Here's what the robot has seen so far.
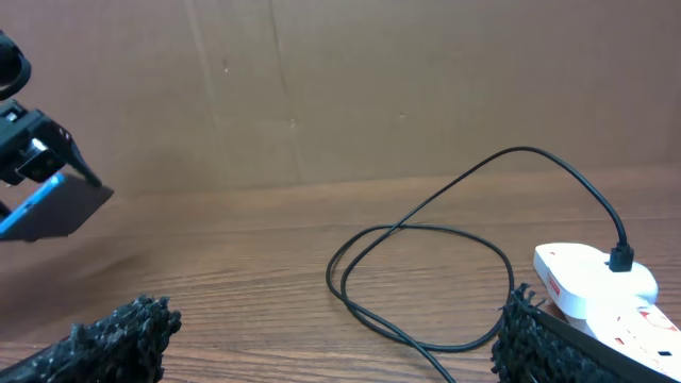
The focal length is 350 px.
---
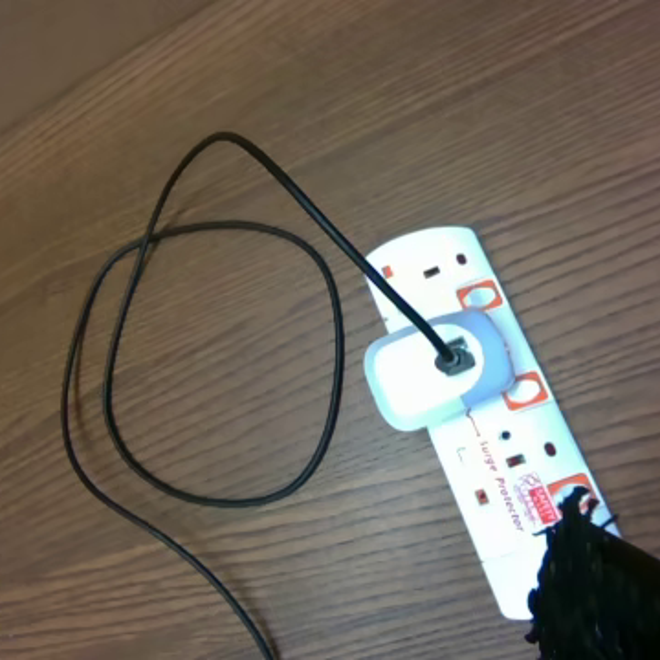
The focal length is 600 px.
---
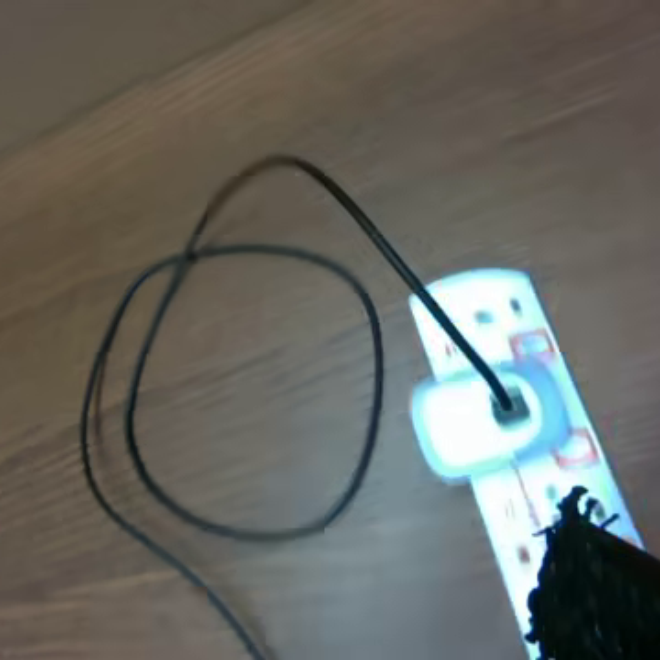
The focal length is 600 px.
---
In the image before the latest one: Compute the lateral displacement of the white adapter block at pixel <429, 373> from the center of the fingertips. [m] 0.081 meters right
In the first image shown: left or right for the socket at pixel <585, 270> right
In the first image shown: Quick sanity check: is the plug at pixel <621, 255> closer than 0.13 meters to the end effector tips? nope
